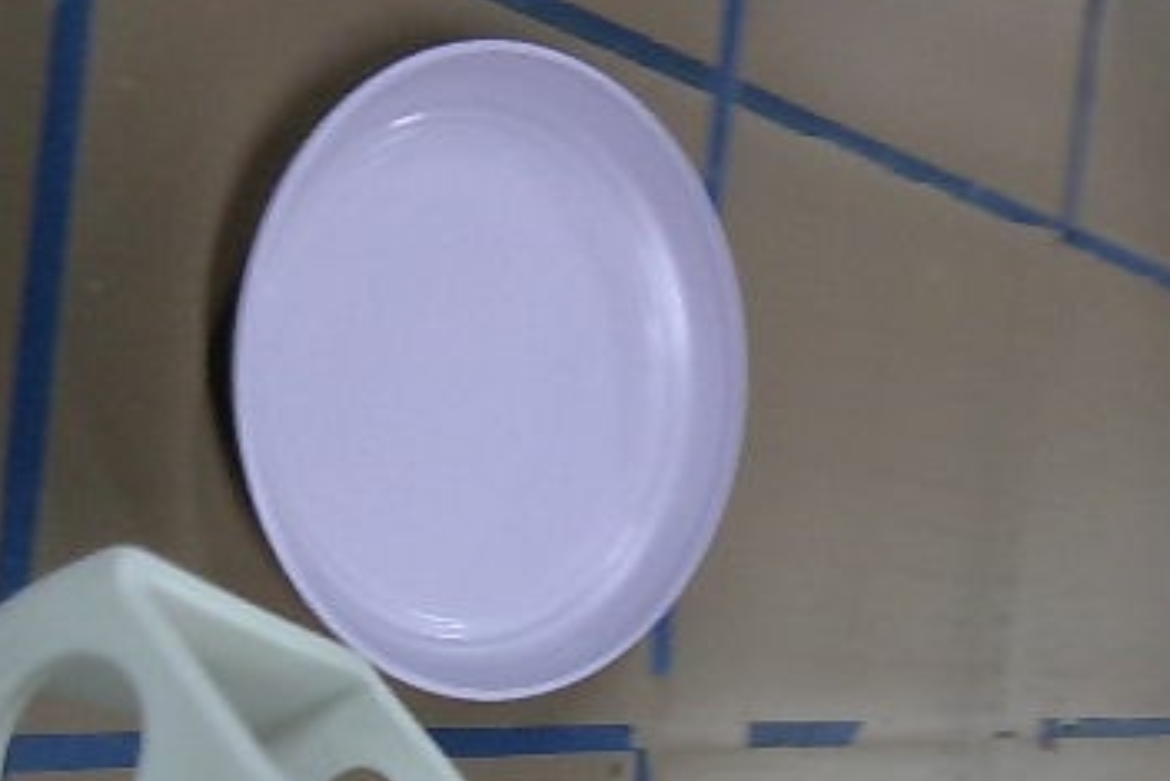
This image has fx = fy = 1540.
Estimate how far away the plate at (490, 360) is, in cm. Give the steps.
Physical span ≈ 19.5 cm
Edges: (488, 44), (488, 696)
Span in pixels = 696 − 44 = 652 px
Depth = focal length × physical span ÷ span in pixels = 1540 × 19.5 ÷ 652 = 46.1 cm
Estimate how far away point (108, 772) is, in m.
0.415
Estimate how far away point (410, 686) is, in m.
0.481
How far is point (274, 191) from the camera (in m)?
0.429
